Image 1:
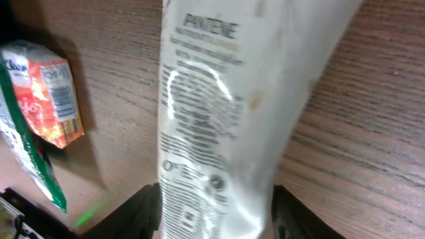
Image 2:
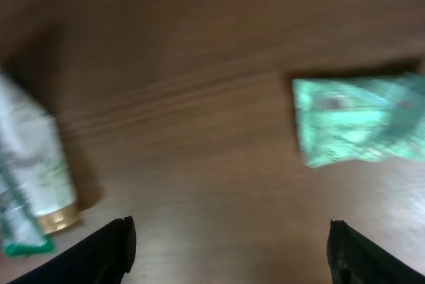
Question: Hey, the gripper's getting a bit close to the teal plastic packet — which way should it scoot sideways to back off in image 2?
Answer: left

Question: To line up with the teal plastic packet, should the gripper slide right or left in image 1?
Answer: left

